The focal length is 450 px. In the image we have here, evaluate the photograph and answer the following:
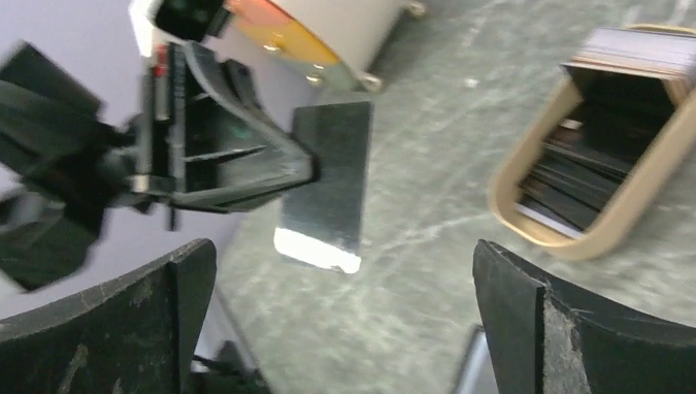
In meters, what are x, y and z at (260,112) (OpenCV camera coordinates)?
(-0.052, -0.051, 0.270)

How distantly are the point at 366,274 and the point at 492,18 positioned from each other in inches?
13.53

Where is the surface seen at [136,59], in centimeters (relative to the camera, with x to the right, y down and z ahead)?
(-30.2, -19.7, 64.5)

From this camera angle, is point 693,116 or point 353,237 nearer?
point 353,237

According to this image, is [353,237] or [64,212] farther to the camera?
[64,212]

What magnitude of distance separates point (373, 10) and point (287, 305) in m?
0.398

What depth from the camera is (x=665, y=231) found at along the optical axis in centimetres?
30.7

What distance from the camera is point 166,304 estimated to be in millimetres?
116

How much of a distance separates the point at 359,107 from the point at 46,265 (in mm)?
263

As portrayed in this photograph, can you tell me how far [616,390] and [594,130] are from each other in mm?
341

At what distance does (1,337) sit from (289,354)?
50.2 cm

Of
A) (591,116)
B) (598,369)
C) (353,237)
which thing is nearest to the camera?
(598,369)

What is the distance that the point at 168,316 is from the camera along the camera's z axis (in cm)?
11.6

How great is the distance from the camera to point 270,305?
617 millimetres

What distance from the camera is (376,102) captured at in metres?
0.638

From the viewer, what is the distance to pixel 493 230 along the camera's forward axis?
411 millimetres

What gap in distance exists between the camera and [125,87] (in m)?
0.649

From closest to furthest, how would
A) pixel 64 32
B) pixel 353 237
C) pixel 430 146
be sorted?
pixel 353 237
pixel 430 146
pixel 64 32

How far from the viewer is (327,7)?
0.530 metres

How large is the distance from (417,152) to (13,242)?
39.1 cm

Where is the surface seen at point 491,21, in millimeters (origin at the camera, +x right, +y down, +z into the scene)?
(175, -214, 536)

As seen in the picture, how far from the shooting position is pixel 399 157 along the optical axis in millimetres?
551
